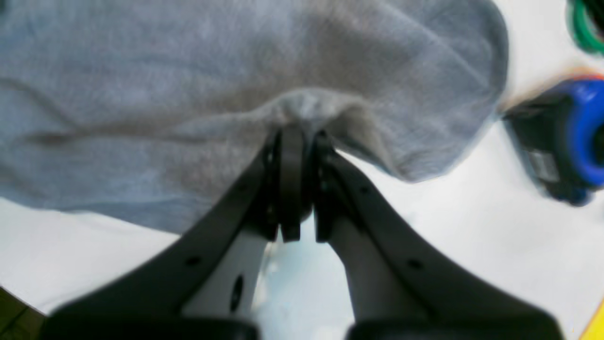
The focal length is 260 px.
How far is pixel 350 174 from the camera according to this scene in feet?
0.30

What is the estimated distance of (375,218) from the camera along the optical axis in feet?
0.24

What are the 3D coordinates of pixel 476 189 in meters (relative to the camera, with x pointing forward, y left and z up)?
(0.230, -0.156, -0.017)

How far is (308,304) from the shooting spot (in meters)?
0.27

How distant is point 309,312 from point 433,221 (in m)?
0.16

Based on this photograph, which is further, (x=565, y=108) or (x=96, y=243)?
(x=96, y=243)

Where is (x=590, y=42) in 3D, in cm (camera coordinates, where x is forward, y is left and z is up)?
(19.9, -22.7, 10.1)

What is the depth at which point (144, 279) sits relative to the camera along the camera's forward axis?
0.05 metres

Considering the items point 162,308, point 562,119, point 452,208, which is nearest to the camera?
point 162,308

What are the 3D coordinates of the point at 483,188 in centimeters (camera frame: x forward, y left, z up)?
(23.0, -16.2, -1.6)

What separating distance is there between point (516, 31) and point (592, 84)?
0.07 m

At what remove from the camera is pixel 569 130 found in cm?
17.1

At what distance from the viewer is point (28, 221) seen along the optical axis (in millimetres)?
265

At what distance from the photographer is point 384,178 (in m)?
0.23

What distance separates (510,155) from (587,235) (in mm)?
112

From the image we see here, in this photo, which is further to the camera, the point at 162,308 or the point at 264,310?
the point at 264,310

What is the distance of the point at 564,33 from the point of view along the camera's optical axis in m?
0.20

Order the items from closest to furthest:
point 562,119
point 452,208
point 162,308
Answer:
point 162,308
point 562,119
point 452,208

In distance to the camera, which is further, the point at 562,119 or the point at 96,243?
the point at 96,243

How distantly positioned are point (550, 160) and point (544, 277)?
0.438 feet

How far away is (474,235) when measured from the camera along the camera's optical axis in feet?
0.79

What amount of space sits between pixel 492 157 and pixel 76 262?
425mm

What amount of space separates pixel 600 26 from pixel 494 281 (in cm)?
23.2
